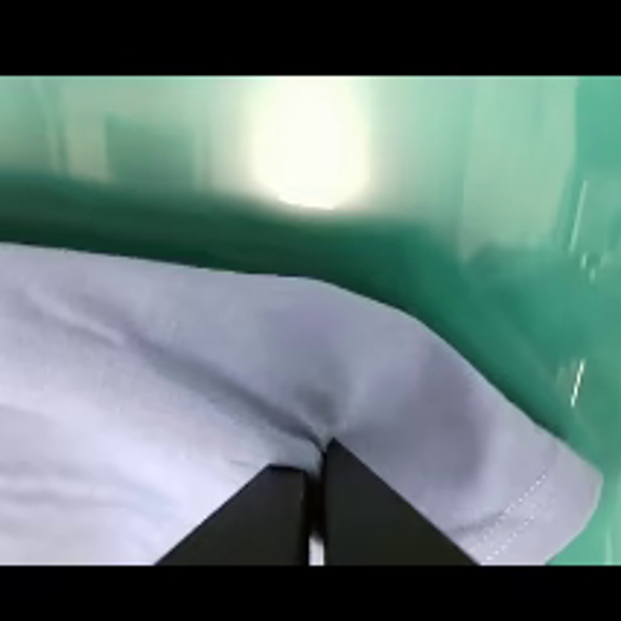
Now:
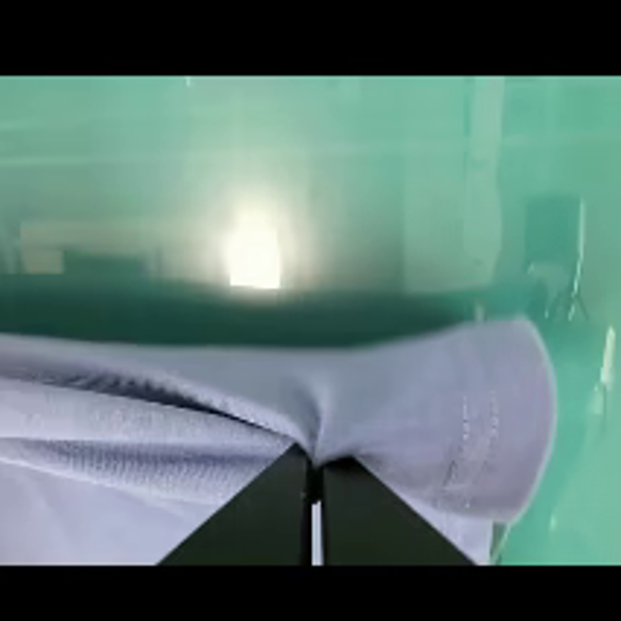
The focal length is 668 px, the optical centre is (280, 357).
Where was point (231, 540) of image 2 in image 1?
on the gripper
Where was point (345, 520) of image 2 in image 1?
on the gripper
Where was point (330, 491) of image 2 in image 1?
on the gripper
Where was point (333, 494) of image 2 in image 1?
on the gripper
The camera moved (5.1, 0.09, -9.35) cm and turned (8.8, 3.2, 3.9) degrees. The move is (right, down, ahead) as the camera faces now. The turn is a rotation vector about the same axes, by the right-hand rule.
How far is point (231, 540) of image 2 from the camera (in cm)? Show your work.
Same point in image 1: it moves with the camera, so can't triangulate
Depth ≈ 11.1 cm
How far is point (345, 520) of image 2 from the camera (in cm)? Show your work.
Same point in image 1: it moves with the camera, so can't triangulate
Depth ≈ 12.3 cm
